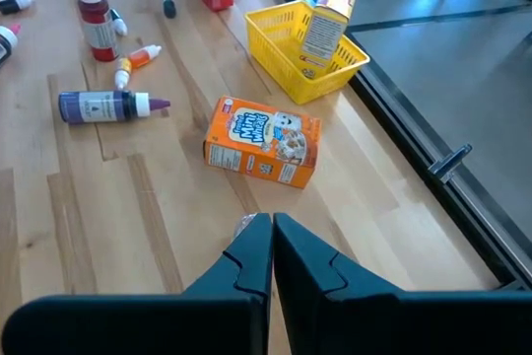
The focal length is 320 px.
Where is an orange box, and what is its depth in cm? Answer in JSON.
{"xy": [261, 144], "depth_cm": 34.4}
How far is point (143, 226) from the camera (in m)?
0.321
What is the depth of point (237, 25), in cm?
52.4
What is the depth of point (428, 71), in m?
2.028
